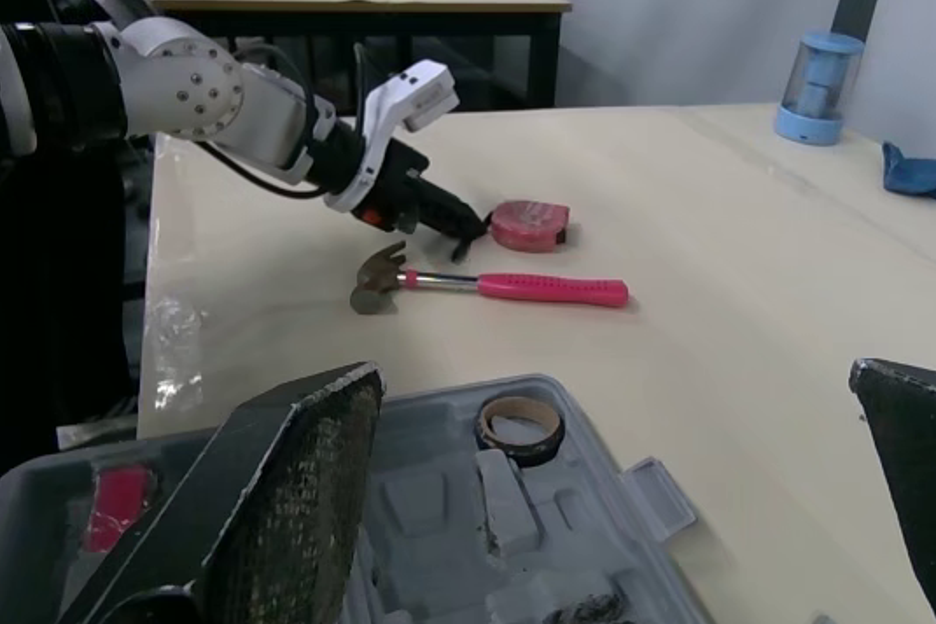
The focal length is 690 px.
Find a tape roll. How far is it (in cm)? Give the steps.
Pixel: (523, 408)
Opposite edges: (482, 410), (559, 447)
Span in pixels = sqrt((559 - 482)**2 + (447 - 410)**2) = 85 px
Physical span ~ 4.4 cm
Depth = focal length * physical span / span in pixels = 690 * 4.4 / 85 = 35.7 cm
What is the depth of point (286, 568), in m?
0.067
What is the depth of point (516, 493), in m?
0.302
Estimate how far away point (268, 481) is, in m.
0.064
